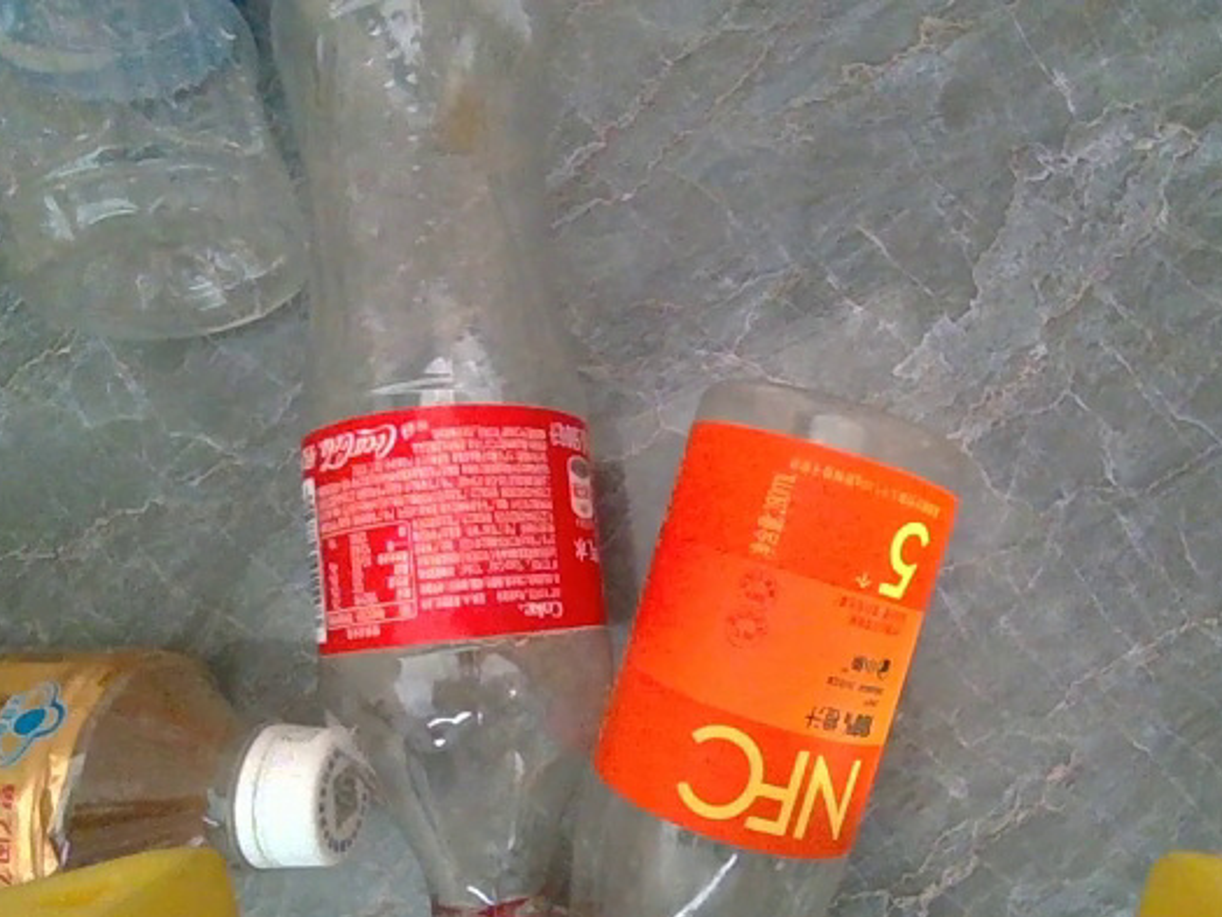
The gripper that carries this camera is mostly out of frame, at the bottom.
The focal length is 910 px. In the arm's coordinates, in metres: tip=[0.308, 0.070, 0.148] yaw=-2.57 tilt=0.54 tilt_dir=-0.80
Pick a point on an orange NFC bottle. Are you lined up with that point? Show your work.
Orange NFC bottle: at (780, 656)
Spot straight below the gripper: (733, 776)
Offset right in the picture ≈ 0.009 m
Offset up in the picture ≈ 0.022 m
Picture right, in the arm's axes = (cos(yaw), sin(yaw)) = (cos(-2.57), sin(-2.57)) = (-0.841, -0.541)
Picture up, in the arm's axes = (-sin(yaw), cos(yaw)) = (0.541, -0.841)
Move = offset right × picture right + offset up × picture up = 0.009 × (-0.841, -0.541) + 0.022 × (0.541, -0.841) = (0.004, -0.023) m
Target = tip + move = (0.308, 0.070) + (0.004, -0.023) = (0.312, 0.047) m
Distance to move = √(0.004² + (-0.023)²) = 0.023 m
Lined up (within 0.02 m)? 0.023 ≥ 0.02, so no
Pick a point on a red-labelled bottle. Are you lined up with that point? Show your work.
Red-labelled bottle: at (453, 526)
Spot straight below the gripper: (733, 776)
Offset right in the picture ≈ -0.052 m
Offset up in the picture ≈ 0.047 m
Picture right, in the arm's axes = (cos(yaw), sin(yaw)) = (cos(-2.57), sin(-2.57)) = (-0.841, -0.541)
Picture up, in the arm's axes = (-sin(yaw), cos(yaw)) = (0.541, -0.841)
Move = offset right × picture right + offset up × picture up = -0.052 × (-0.841, -0.541) + 0.047 × (0.541, -0.841) = (0.069, -0.011) m
Target = tip + move = (0.308, 0.070) + (0.069, -0.011) = (0.377, 0.059) m
Distance to move = √(0.069² + (-0.011)²) = 0.070 m
Lined up (within 0.02 m)? 0.070 ≥ 0.02, so no
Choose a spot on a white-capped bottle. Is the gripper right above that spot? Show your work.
White-capped bottle: at (68, 757)
Spot straight below the gripper: (733, 776)
Offset right in the picture ≈ -0.130 m
Offset up in the picture ≈ 0.001 m
Picture right, in the arm's axes = (cos(yaw), sin(yaw)) = (cos(-2.57), sin(-2.57)) = (-0.841, -0.541)
Picture up, in the arm's axes = (-sin(yaw), cos(yaw)) = (0.541, -0.841)
Move = offset right × picture right + offset up × picture up = -0.130 × (-0.841, -0.541) + 0.001 × (0.541, -0.841) = (0.110, 0.069) m
Target = tip + move = (0.308, 0.070) + (0.110, 0.069) = (0.418, 0.139) m
Distance to move = √(0.110² + 0.069²) = 0.130 m
Lined up (within 0.02 m)? 0.130 ≥ 0.02, so no
